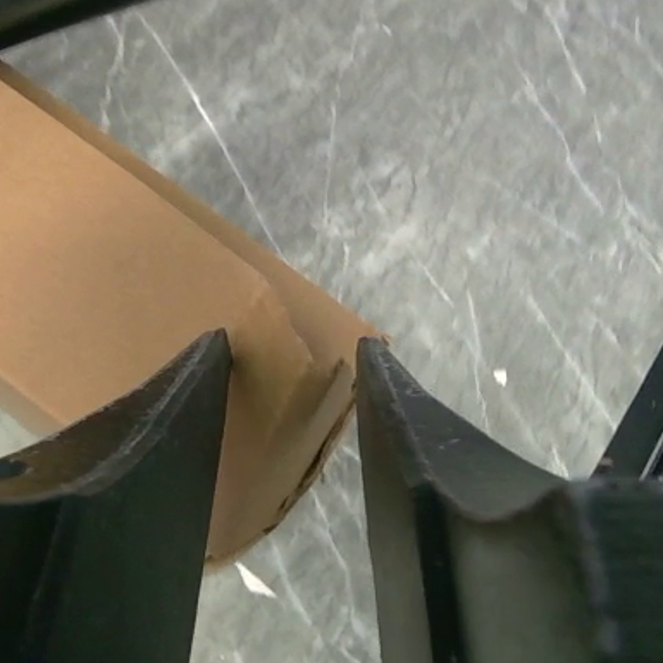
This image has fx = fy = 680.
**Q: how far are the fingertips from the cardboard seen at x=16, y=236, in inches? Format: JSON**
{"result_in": 3.2}

